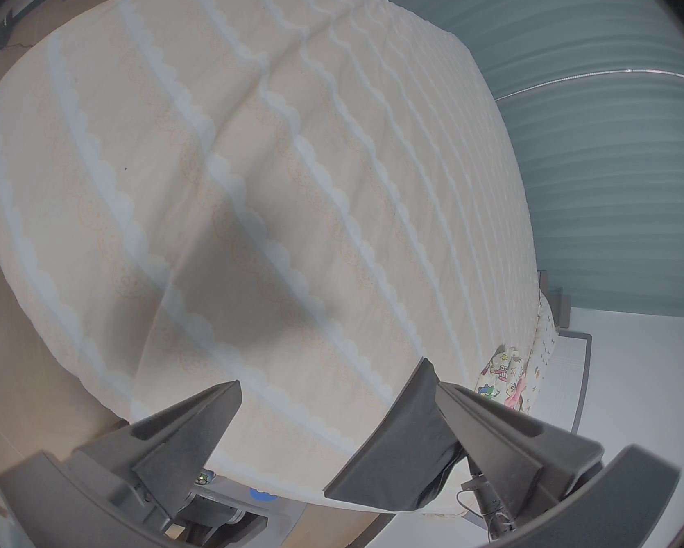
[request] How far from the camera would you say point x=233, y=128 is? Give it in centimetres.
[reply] It's about 13.0 cm away.
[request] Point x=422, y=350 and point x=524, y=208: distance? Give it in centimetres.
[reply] About 103.3 cm, straight-line.
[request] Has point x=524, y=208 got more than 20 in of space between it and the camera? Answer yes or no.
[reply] yes
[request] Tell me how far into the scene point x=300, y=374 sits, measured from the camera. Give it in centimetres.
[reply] 16.8 cm, roughly.
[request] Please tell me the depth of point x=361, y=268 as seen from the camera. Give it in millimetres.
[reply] Estimated at 204 mm.
